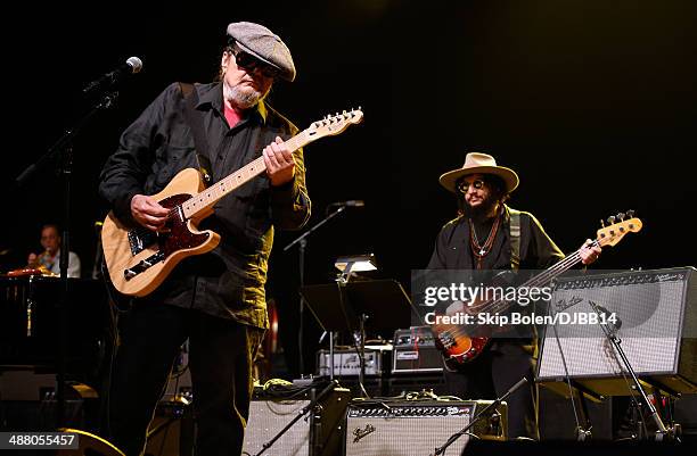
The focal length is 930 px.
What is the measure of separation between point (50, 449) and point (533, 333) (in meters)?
3.17

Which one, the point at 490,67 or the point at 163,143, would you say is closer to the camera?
the point at 163,143

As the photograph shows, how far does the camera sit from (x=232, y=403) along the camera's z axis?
11.2ft

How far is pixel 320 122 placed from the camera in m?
3.79

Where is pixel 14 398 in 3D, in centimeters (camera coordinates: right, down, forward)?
(-307, 157, 852)

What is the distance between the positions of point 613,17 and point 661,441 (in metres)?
7.09

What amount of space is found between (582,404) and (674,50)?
4.22 metres

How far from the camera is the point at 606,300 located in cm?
534

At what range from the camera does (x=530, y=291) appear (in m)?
5.77

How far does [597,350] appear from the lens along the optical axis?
528 cm

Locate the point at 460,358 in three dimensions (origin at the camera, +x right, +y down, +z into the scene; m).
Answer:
(0.66, 0.77, 5.47)

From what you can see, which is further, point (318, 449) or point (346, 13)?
point (346, 13)

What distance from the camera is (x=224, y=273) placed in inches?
137

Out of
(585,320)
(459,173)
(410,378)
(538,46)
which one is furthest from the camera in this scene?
(538,46)

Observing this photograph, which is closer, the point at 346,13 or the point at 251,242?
the point at 251,242

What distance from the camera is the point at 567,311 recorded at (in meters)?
5.48

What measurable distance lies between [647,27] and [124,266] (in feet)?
21.1

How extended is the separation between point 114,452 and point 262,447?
268cm

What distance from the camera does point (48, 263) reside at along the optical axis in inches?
379

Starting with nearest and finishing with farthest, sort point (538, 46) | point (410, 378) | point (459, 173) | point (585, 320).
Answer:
point (585, 320)
point (459, 173)
point (410, 378)
point (538, 46)

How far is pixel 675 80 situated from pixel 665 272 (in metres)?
3.90

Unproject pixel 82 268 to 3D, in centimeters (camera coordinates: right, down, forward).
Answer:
(-303, 47, 1059)

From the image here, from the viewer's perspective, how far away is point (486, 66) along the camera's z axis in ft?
30.3
